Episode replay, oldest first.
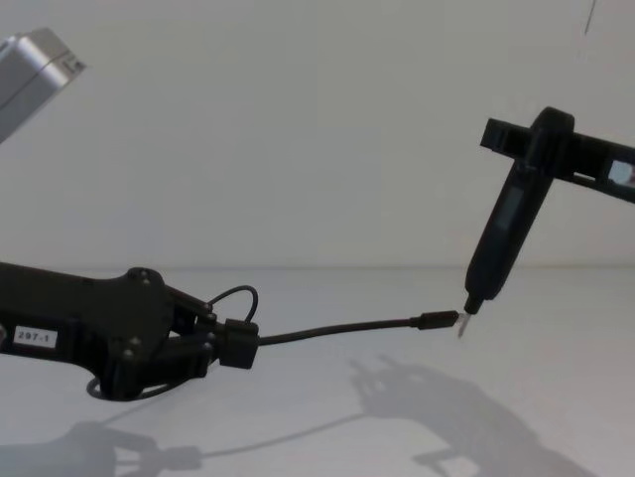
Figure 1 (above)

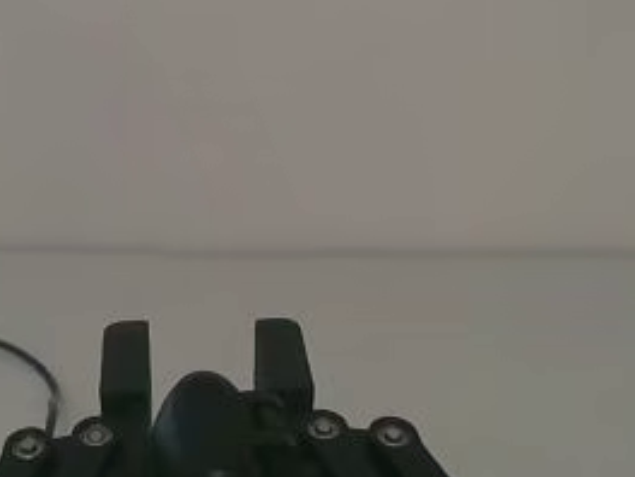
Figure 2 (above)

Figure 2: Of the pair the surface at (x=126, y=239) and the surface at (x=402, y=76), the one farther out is the surface at (x=126, y=239).
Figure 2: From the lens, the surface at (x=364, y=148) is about 645 mm away.
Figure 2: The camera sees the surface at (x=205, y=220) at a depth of 709 mm.
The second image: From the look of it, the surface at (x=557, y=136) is 606 mm from the camera.
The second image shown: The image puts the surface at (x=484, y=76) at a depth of 596 mm.
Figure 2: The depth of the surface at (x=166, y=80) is 655 mm.
